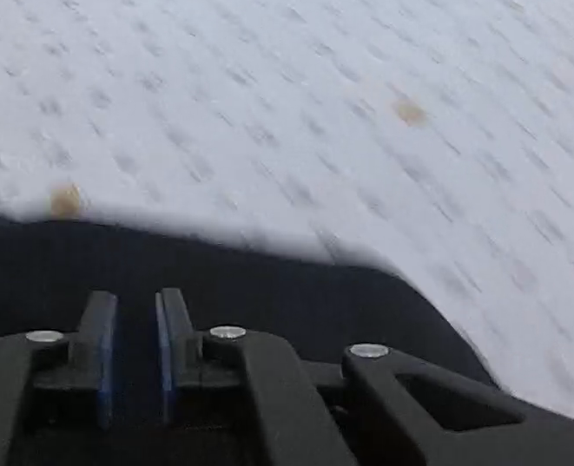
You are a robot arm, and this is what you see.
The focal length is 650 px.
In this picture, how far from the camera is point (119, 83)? 42.1 cm
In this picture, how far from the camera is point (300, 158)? 37.3 cm
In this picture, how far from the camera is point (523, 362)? 28.3 cm
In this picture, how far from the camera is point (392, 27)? 48.6 cm
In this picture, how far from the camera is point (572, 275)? 32.1 cm
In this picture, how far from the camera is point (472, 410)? 8.4 cm
